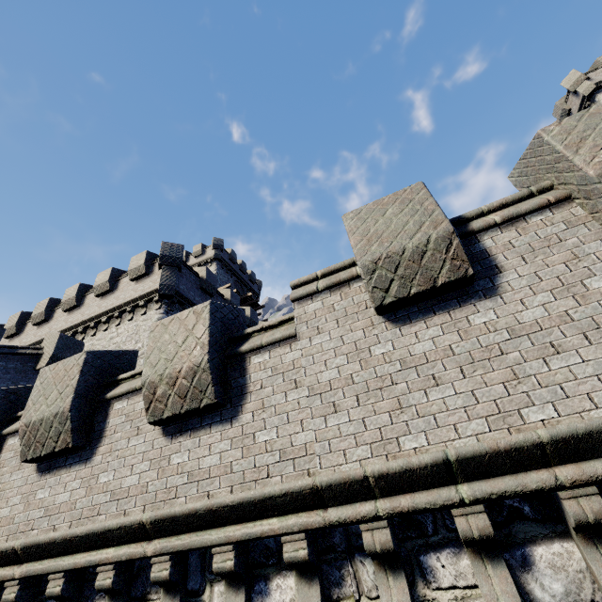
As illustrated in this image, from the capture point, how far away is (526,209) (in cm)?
426

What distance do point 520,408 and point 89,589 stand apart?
22.0 ft

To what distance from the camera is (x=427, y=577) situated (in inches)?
127

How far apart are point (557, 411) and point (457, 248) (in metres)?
2.12

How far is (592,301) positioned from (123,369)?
8167 mm

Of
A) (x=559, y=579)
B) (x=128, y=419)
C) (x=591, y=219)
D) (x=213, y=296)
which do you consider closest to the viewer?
(x=559, y=579)

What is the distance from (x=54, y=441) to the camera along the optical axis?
541 cm

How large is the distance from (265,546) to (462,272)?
14.7ft

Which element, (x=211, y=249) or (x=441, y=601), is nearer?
(x=441, y=601)

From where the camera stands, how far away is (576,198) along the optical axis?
4.07 metres

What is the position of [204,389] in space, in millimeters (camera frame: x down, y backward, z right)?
(1367, -4629, -1483)

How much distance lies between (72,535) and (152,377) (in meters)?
2.59

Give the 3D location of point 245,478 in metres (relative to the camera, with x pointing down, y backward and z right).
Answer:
(2.40, -4.07, -0.76)

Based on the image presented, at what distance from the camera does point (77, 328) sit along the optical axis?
19.4 metres

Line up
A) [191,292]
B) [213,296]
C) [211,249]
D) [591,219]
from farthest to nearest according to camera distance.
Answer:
1. [211,249]
2. [213,296]
3. [191,292]
4. [591,219]

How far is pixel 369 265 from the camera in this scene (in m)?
4.35

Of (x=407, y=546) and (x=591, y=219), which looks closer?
(x=407, y=546)

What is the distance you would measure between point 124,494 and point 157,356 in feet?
6.96

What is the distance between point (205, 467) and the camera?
14.3 feet

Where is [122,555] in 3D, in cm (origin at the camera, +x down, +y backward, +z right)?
(362, -428, -253)

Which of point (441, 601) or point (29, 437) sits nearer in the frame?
point (441, 601)

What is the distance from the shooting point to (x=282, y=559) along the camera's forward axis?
387 centimetres

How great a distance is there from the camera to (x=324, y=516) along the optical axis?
355 centimetres
